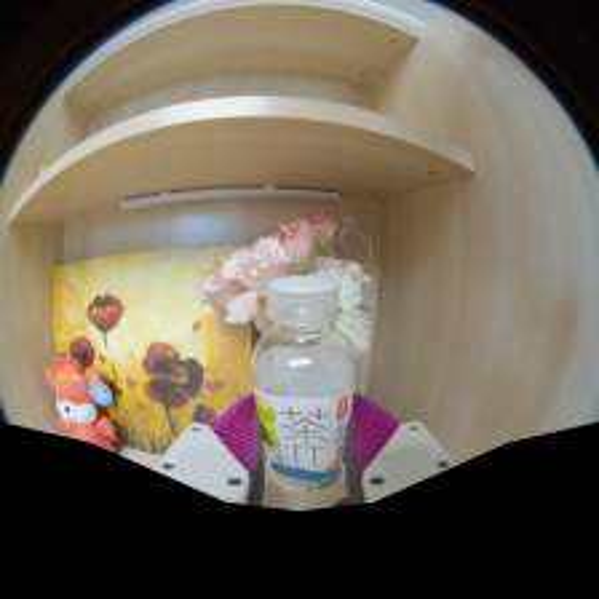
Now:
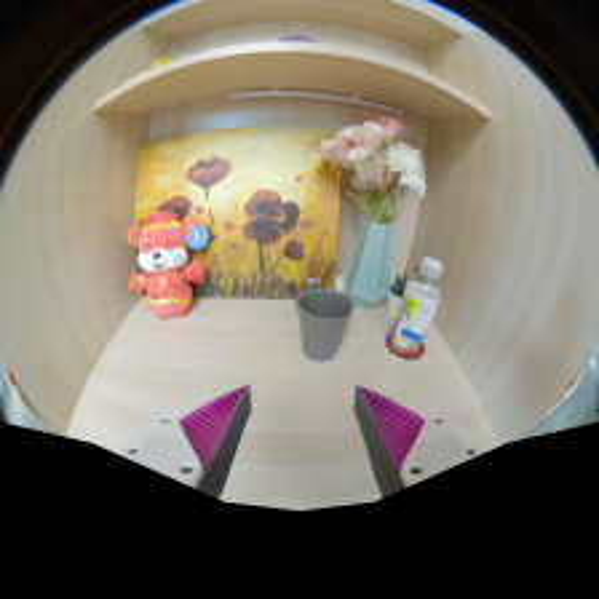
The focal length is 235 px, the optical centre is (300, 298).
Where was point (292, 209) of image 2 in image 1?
[194, 368]
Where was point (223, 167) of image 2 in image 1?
[116, 308]
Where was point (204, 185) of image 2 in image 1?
[102, 330]
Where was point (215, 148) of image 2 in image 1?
[109, 280]
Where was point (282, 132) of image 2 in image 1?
[174, 258]
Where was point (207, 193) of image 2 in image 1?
[105, 340]
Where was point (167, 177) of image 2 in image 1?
[73, 312]
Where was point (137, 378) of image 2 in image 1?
out of view
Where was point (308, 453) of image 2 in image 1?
out of view
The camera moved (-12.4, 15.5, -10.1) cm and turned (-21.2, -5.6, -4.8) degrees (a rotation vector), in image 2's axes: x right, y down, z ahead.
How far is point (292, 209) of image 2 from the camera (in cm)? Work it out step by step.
In image 1: (194, 368)
Lens distortion: too large to triangulate
Depth ≈ 47.4 cm
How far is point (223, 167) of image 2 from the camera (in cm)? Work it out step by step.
In image 1: (116, 308)
Lens distortion: too large to triangulate
Depth ≈ 43.0 cm
